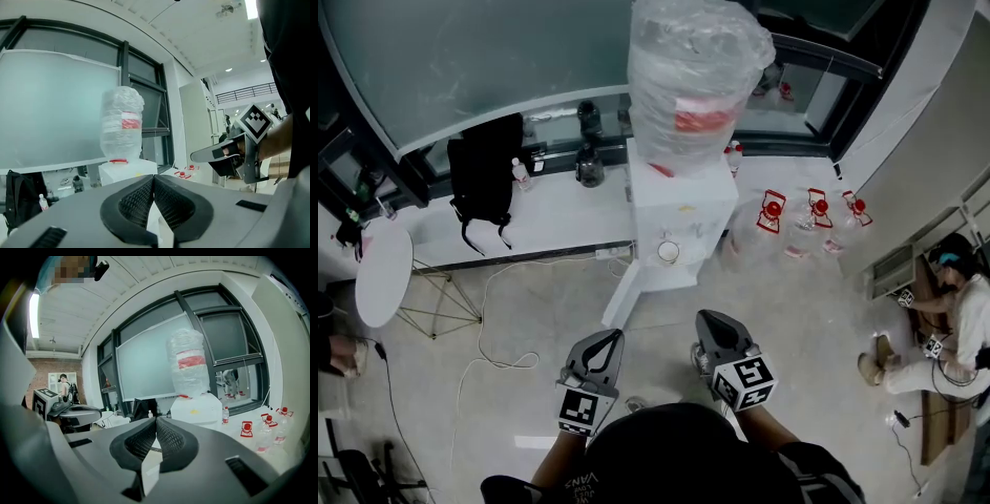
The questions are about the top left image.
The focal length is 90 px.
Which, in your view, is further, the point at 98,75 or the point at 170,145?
the point at 170,145

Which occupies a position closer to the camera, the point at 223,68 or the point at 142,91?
the point at 142,91

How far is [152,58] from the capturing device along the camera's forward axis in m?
1.962

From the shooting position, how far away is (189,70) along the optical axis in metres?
2.603

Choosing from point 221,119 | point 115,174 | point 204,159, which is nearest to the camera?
point 204,159

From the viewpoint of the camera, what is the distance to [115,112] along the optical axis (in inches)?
20.04

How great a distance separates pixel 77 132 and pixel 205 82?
7.606 metres

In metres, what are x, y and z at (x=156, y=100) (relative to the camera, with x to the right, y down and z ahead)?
(0.033, -0.496, 1.937)

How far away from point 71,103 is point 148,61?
182.6cm

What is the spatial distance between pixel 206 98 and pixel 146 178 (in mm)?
1747

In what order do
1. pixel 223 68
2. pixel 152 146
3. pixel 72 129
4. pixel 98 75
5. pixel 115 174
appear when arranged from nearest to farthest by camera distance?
pixel 115 174
pixel 72 129
pixel 98 75
pixel 152 146
pixel 223 68

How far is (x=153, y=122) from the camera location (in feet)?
6.005

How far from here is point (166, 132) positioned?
5.968 ft

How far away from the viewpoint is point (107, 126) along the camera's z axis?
511mm

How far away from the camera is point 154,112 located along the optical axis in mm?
1877

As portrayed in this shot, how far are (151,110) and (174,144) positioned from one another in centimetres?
81.2

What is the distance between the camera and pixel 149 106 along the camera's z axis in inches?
70.65

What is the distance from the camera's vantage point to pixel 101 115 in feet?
1.750

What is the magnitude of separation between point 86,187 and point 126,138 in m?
1.007

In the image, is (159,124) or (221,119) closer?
(221,119)

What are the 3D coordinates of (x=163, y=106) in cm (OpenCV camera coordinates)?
(17.9, -38.6, 198.2)

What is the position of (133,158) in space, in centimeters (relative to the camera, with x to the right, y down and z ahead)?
(-13.7, 22.5, 56.3)

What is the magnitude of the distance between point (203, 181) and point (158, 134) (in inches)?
43.99
